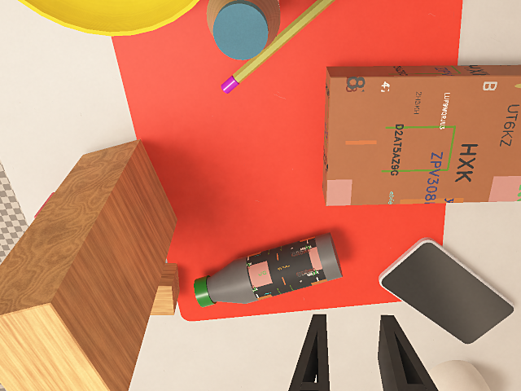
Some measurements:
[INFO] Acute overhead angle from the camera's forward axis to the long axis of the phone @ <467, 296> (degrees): 52
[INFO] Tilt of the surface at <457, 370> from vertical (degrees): 8
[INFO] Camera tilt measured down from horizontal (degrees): 61
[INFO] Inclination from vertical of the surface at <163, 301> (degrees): 90
